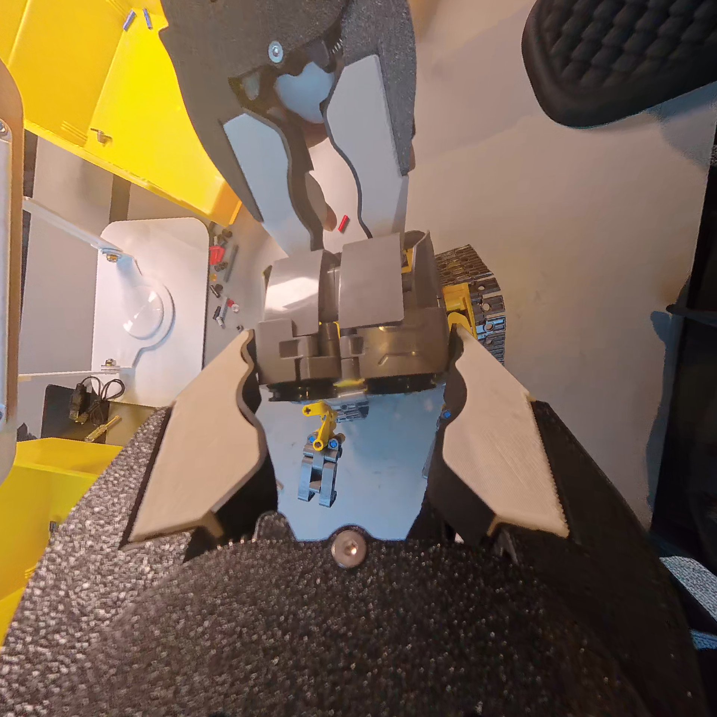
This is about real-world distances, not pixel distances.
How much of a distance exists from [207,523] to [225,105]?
154 mm

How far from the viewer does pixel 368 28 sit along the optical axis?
0.348 ft

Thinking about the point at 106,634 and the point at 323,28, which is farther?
the point at 323,28

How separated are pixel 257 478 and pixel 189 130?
0.45m

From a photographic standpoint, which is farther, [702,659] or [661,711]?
[702,659]

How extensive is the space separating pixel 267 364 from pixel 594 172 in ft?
1.02

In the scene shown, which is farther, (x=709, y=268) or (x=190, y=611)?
(x=709, y=268)

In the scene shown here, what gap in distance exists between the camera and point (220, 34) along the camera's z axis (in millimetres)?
110

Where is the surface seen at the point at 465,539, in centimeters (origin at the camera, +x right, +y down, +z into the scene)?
(2.6, 4.3, 7.2)

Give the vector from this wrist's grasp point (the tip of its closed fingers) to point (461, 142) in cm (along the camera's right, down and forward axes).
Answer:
(9.5, -18.6, 12.6)

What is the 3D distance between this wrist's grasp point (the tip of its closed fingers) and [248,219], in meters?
0.26

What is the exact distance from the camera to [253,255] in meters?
0.33

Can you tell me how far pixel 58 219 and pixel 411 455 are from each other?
1.293 ft

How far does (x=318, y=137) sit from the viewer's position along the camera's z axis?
169mm

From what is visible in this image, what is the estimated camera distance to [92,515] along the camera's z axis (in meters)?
0.06

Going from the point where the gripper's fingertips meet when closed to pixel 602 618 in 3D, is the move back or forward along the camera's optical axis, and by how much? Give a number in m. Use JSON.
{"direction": "back", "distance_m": 0.105}

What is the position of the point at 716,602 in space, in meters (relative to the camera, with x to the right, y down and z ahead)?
(0.859, 0.585, 0.722)

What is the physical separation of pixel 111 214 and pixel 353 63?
0.42 m

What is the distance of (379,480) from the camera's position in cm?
29.7

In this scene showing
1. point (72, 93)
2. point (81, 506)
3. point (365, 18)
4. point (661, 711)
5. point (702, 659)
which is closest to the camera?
point (661, 711)

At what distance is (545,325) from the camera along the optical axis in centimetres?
26.1

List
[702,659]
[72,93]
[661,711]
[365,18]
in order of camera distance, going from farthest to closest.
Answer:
[72,93] > [702,659] > [365,18] > [661,711]

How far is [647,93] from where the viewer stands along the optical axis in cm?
23.0

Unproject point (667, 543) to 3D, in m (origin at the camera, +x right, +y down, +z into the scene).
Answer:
(0.257, 0.154, 0.250)

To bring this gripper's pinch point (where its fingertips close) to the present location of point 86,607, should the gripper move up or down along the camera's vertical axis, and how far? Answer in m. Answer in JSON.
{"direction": "down", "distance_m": 0.054}

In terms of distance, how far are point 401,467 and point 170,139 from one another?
1.504 ft

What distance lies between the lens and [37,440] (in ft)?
1.26
